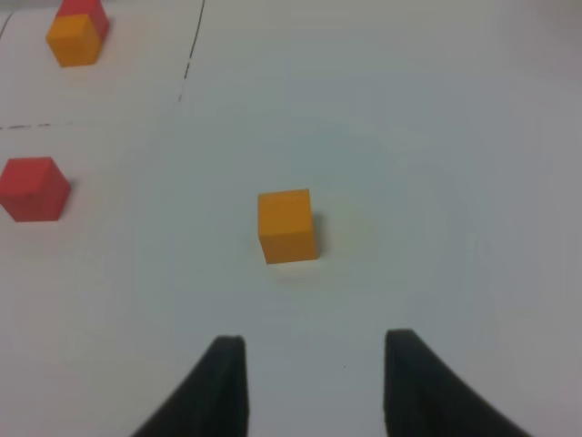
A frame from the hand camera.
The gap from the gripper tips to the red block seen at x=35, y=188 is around 39cm.
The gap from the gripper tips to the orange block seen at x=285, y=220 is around 28cm.
